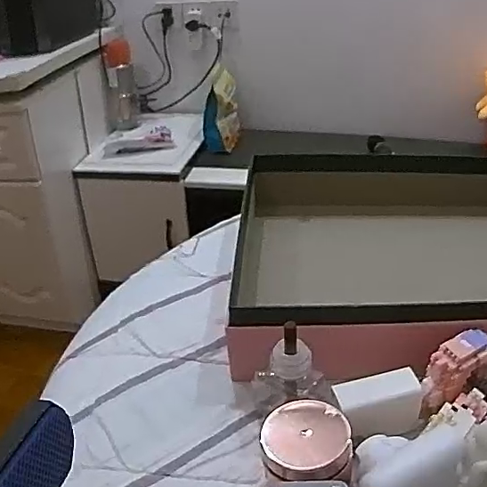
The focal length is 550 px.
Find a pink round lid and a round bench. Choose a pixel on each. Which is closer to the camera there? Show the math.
Pink round lid: at (308, 441), depth ≈ 25.3 cm
Round bench: at (148, 336), depth ≈ 38.2 cm
Comparison: 25.3 < 38.2
Closer: pink round lid
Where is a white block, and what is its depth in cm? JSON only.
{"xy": [377, 398], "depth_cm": 29.3}
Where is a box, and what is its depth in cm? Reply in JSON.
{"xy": [428, 242], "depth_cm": 48.6}
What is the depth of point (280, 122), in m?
1.588
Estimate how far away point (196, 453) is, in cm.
29.7
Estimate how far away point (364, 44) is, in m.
1.441
